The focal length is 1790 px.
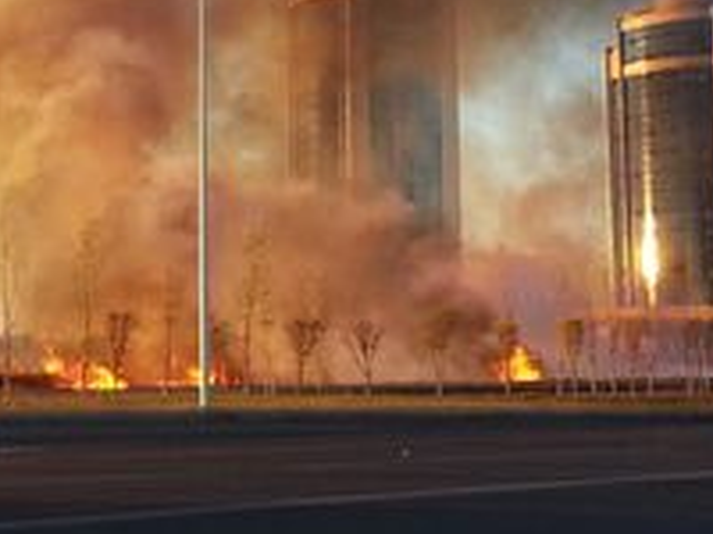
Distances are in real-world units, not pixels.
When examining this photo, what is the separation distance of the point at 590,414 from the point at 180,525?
2480 cm

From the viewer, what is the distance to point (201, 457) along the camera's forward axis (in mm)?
22473

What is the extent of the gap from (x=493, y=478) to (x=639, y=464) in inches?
116

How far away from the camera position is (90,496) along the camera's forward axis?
15.9 meters

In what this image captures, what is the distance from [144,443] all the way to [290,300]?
47.2 meters

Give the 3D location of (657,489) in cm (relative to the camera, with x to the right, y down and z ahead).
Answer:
(273, 203, 1714)

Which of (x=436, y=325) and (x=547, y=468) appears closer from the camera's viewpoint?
(x=547, y=468)

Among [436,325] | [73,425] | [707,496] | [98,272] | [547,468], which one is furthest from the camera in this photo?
[436,325]

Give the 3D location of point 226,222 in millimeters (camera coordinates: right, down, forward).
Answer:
(-5094, -1713, 69976)

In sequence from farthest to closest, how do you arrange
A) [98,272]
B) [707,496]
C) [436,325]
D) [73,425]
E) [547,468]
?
[436,325] → [98,272] → [73,425] → [547,468] → [707,496]

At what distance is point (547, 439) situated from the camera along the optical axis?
89.5 feet

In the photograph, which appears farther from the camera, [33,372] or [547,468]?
[33,372]

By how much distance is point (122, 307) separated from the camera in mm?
68279

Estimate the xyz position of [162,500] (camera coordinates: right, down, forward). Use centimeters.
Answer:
(-169, 202, 1563)

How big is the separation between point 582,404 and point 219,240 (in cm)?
2916

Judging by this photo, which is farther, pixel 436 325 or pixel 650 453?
pixel 436 325

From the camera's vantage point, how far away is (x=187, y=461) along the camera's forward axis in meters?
21.7

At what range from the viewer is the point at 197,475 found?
62.3 ft

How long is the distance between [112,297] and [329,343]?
14024 mm

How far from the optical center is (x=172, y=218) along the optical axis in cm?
6642

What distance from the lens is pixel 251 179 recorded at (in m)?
76.5

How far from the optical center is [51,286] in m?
65.4

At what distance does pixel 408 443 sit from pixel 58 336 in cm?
4375
